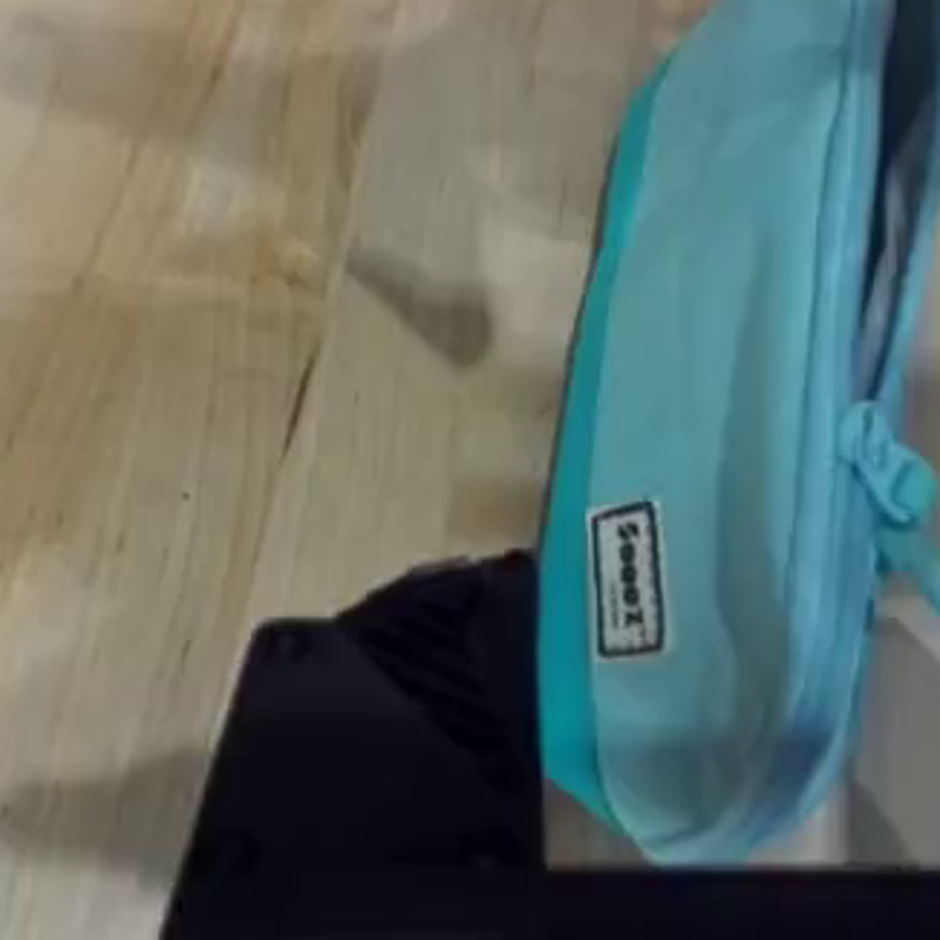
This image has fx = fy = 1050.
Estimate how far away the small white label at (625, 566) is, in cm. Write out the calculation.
True size ≈ 3.2 cm
Edge pixels: (622, 506), (631, 656)
Size in the image = √((631 − 622)² + (656 − 506)²) = 150 px
Distance = focal length × true size ÷ size in the image = 1050 × 3.2 ÷ 150 = 22.4 cm
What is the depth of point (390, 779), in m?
0.129
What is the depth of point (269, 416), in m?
0.279
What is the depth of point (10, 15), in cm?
31.4
